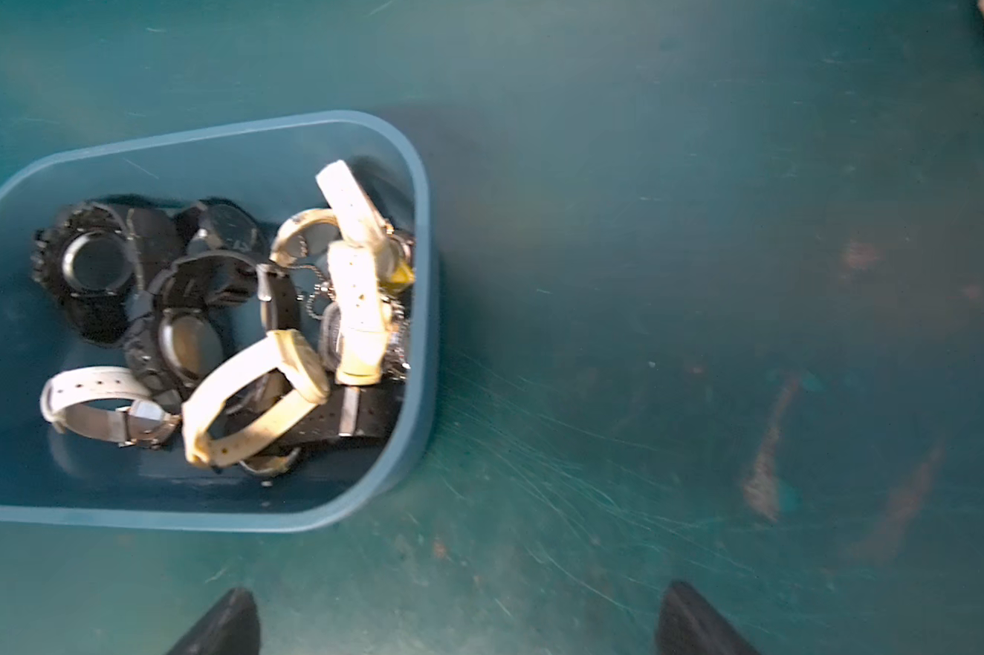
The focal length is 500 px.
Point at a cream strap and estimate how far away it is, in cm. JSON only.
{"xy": [285, 353], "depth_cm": 20.9}
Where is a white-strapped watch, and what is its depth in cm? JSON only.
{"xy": [136, 425], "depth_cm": 25.0}
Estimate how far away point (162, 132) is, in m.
0.34
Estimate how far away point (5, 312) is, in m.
0.26
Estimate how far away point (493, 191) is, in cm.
27.1
